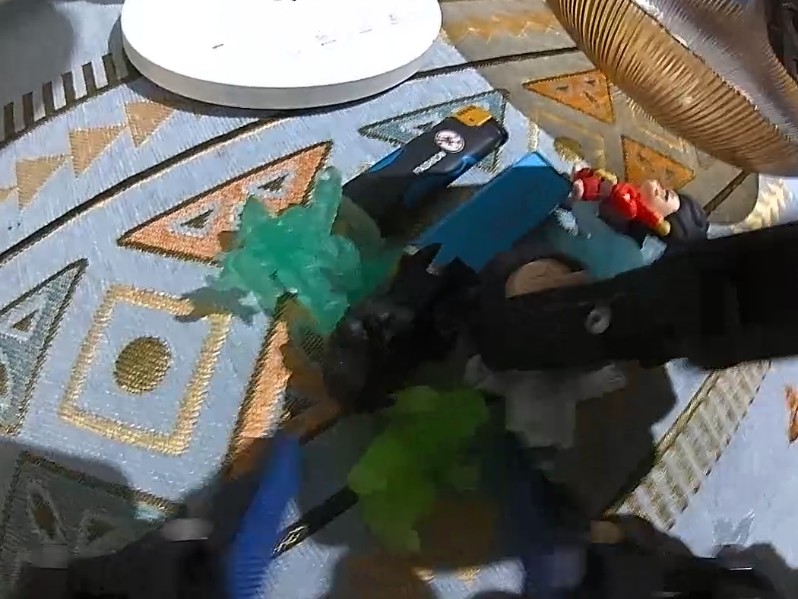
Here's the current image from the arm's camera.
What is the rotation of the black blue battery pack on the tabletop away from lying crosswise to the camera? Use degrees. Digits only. 48
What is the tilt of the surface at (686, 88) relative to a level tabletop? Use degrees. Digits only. 63
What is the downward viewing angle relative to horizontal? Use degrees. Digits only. 62
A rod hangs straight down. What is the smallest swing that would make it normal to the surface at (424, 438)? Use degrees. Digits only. 11
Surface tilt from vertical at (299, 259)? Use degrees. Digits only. 81
